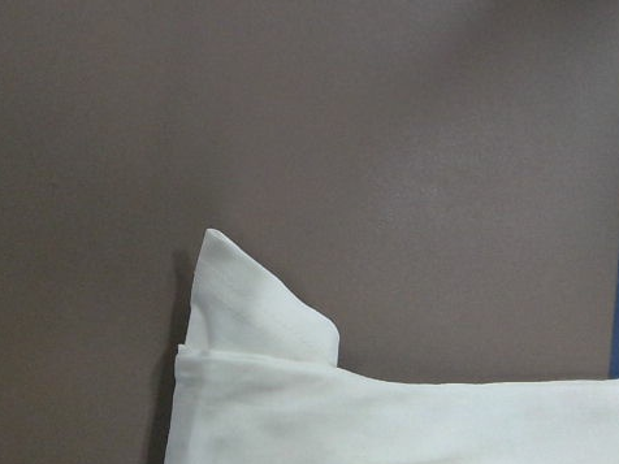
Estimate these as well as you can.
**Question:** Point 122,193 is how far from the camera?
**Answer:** Roughly 0.233 meters.

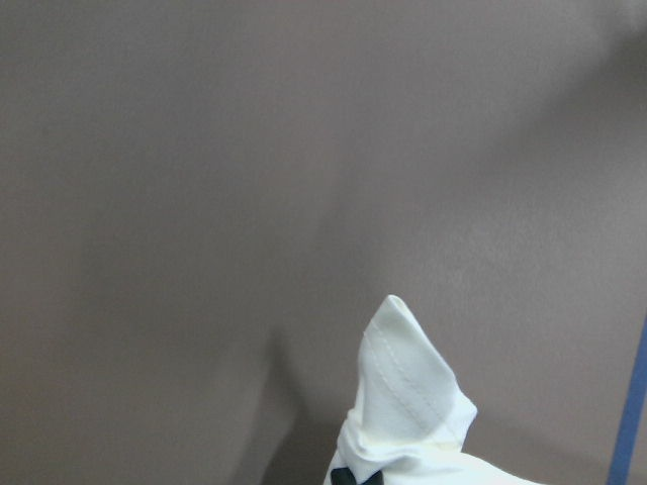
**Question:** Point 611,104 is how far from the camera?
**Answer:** Roughly 0.254 meters.

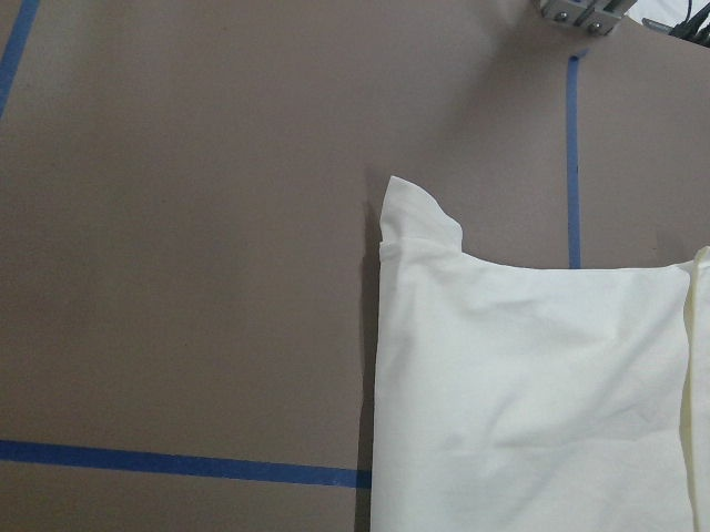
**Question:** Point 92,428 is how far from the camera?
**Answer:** Roughly 0.277 meters.

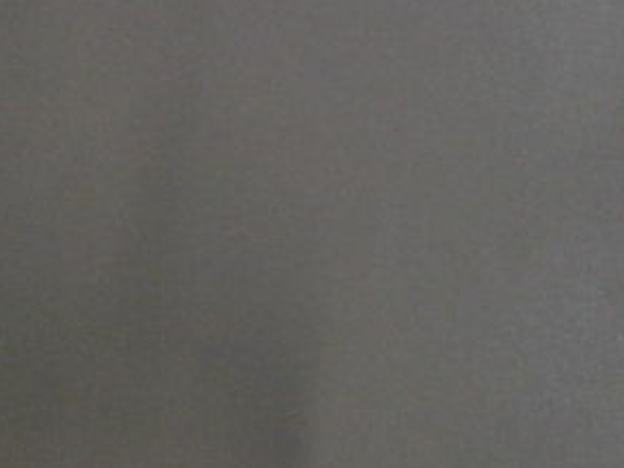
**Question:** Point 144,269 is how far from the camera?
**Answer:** Roughly 0.248 meters.

